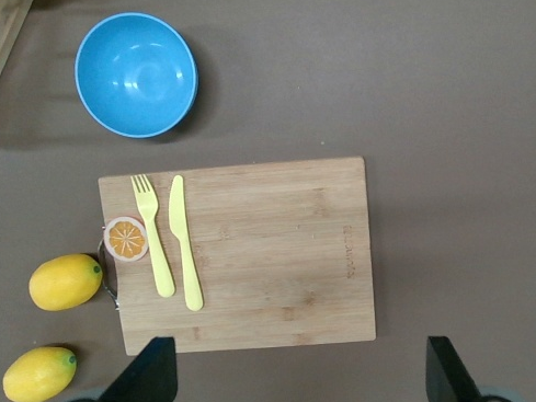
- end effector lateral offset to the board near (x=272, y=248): Left by 6.2 centimetres
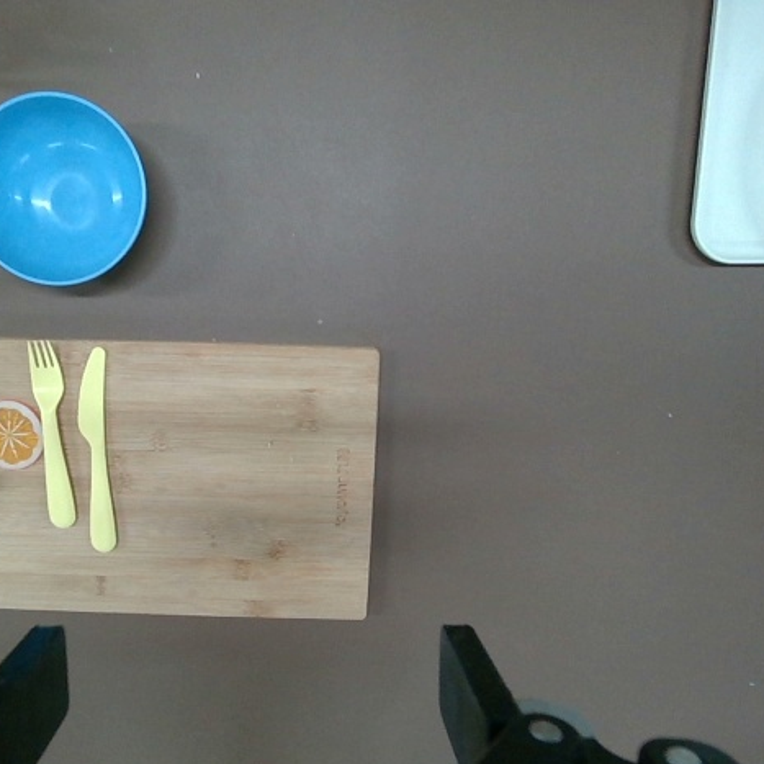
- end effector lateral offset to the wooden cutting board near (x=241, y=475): Left by 3.6 centimetres
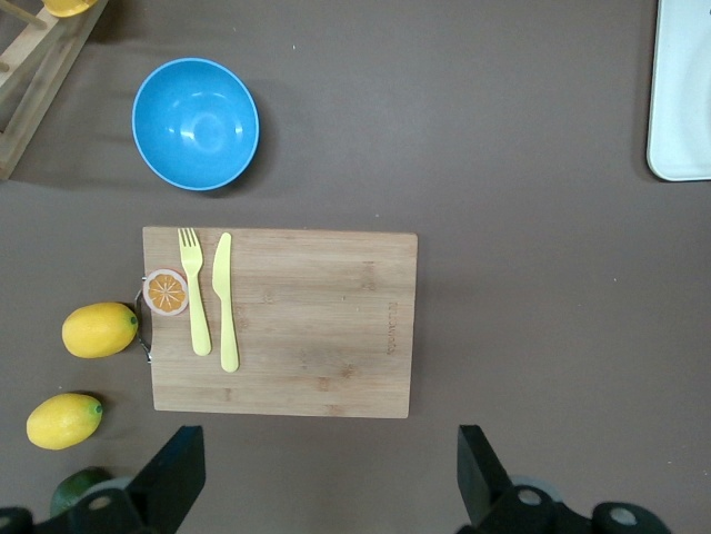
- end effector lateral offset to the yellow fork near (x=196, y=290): Left by 19.0 centimetres
